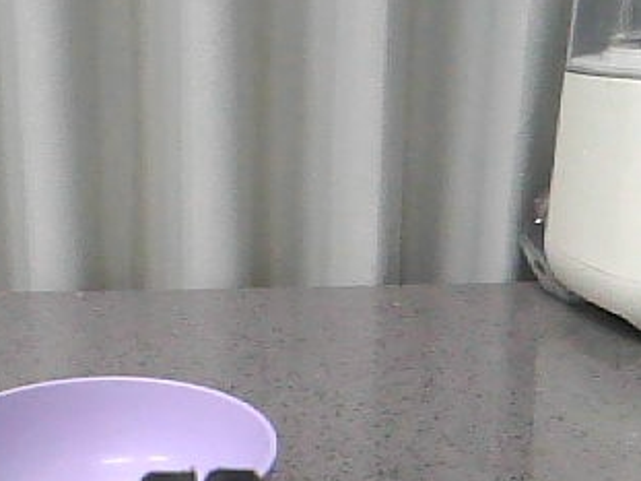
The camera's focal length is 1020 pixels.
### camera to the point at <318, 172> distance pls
Along the camera's viewing axis, the point at <318, 172> is 80.3 centimetres out.

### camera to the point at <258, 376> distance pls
Along the camera's viewing axis, the point at <258, 376> is 59.8 centimetres out.

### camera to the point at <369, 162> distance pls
Along the camera's viewing axis, the point at <369, 162> is 78.8 centimetres out.

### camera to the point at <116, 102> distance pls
Along the camera's viewing axis, the point at <116, 102> is 76.9 centimetres out.

